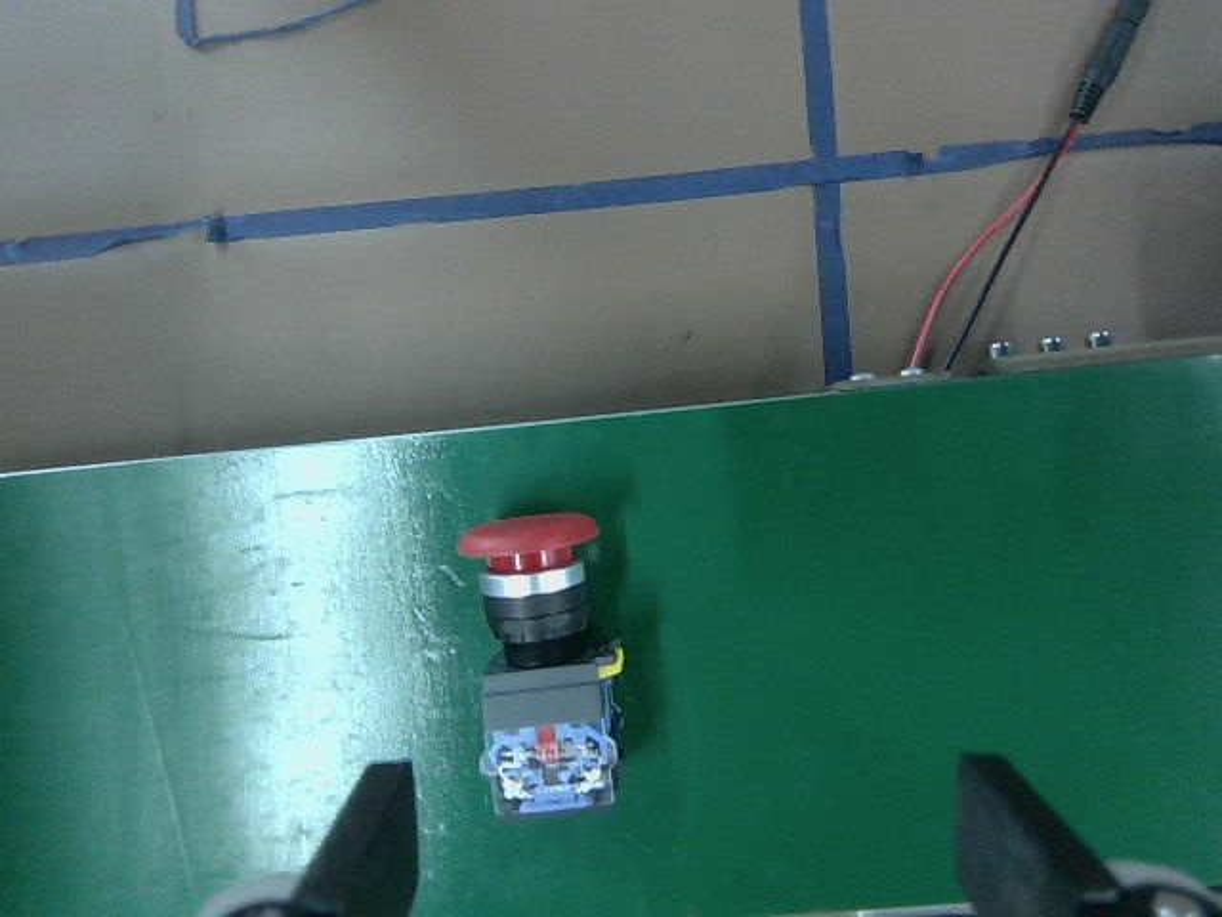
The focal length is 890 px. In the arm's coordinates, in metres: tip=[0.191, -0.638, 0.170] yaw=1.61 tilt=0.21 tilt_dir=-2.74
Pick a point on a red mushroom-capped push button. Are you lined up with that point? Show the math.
Red mushroom-capped push button: at (524, 543)
Going straight down, the gripper lands at: (683, 682)
Gap right in the picture ≈ -0.043 m
Gap up in the picture ≈ 0.043 m
Picture right, in the arm's axes = (cos(yaw), sin(yaw)) = (cos(1.61), sin(1.61)) = (-0.039, 0.999)
Picture up, in the arm's axes = (-sin(yaw), cos(yaw)) = (-0.999, -0.039)
Move = gap right × picture right + gap up × picture up = -0.043 × (-0.039, 0.999) + 0.043 × (-0.999, -0.039) = (-0.041, -0.045) m
Target = tip + move = (0.191, -0.638) + (-0.041, -0.045) = (0.150, -0.683) m
Length of the move = √((-0.041)² + (-0.045)²) = 0.061 m
Lined up (within 0.02 m)? 0.061 ≥ 0.02, so no
